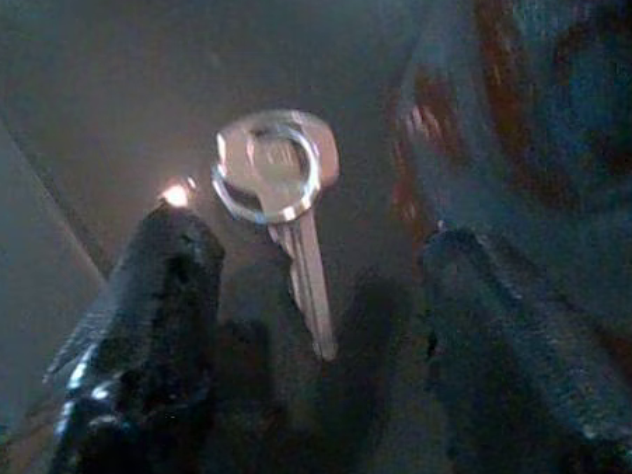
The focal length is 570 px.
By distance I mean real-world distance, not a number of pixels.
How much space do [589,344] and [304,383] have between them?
7.5cm

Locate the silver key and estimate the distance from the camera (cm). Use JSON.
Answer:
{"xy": [285, 205], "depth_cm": 12.4}

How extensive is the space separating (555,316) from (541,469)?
18mm

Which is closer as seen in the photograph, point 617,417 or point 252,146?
point 617,417

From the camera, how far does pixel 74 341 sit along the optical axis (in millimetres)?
66

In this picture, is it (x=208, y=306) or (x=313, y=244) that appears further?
(x=313, y=244)

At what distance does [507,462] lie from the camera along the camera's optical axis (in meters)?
0.075

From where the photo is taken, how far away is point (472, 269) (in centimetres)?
8.4

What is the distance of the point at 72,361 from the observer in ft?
0.207

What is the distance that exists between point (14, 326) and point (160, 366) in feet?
0.283

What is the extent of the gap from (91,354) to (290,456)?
7.6cm

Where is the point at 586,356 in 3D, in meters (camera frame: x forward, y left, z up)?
(0.069, -0.031, -0.014)

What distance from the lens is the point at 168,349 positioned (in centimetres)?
6.9

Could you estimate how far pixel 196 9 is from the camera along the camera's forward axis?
18.5 cm

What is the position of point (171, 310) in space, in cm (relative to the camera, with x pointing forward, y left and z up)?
(7.2, 1.8, -0.9)

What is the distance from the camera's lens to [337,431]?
0.426ft

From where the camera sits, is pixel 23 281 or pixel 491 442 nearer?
pixel 491 442

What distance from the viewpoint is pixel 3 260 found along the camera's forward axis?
13.9 cm
